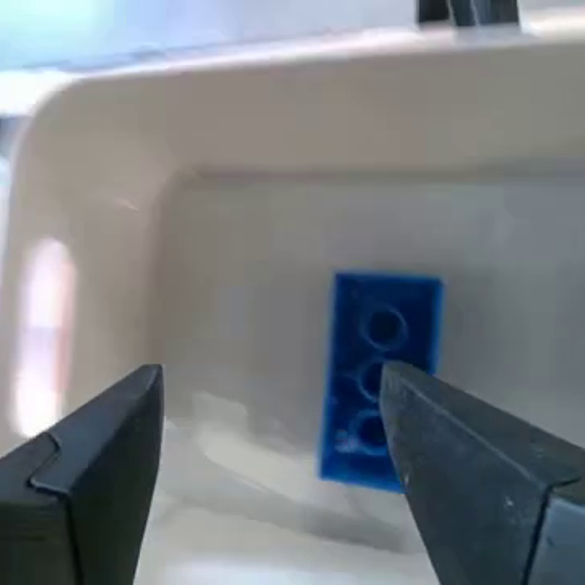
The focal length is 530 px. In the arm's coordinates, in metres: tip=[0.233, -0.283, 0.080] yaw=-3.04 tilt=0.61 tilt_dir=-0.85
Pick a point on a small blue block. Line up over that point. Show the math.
Small blue block: at (385, 303)
Where the gripper would land: (335, 375)
Error right in the image ≈ 0.015 m
Error up in the image ≈ 0.023 m
Image right, in the arm's axes = (cos(yaw), sin(yaw)) = (cos(-3.04), sin(-3.04)) = (-0.995, -0.101)
Image up, in the arm's axes = (-sin(yaw), cos(yaw)) = (0.101, -0.995)
Move = error right × image right + error up × image up = 0.015 × (-0.995, -0.101) + 0.023 × (0.101, -0.995) = (-0.013, -0.024) m
Target = tip + move = (0.233, -0.283) + (-0.013, -0.024) = (0.220, -0.307) m
Distance to move = √((-0.013)² + (-0.024)²) = 0.027 m
Lined up before the move (within 0.02 m)? 0.027 ≥ 0.02, so no
